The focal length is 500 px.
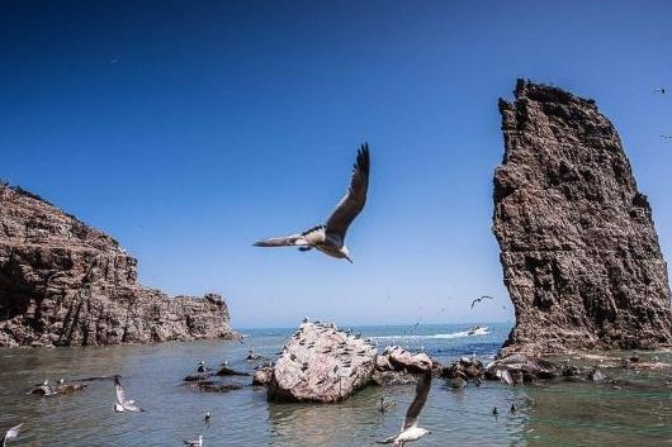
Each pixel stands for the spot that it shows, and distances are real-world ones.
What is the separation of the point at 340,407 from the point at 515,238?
23036 millimetres

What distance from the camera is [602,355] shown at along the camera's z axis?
33.3 m

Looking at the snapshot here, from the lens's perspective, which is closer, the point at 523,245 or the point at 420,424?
the point at 420,424

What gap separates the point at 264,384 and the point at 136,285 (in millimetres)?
44559

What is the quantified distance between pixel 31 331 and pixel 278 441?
51620 millimetres

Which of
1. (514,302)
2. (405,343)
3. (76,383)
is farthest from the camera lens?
(405,343)

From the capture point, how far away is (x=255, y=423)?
55.6 ft

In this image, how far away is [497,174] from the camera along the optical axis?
37891mm

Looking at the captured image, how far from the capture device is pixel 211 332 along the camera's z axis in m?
74.4

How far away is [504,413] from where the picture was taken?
17.6 m

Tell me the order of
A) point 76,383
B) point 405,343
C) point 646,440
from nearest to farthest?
1. point 646,440
2. point 76,383
3. point 405,343

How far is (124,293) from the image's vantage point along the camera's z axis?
59457 millimetres

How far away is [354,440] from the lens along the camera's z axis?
47.2 ft

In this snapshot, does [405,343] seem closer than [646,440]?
No

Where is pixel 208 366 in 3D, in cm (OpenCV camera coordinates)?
(-898, 1013, 3513)

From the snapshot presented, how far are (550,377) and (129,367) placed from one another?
26.7 m

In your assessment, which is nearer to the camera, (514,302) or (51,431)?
(51,431)

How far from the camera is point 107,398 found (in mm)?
22161

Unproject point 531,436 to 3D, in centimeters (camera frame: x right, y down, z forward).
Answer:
(586, 637, 1455)

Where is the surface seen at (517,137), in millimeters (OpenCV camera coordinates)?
(14580, -6891, 39563)

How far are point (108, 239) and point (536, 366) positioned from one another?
68925 millimetres

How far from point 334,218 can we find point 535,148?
121 feet

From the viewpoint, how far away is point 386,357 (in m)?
27.8
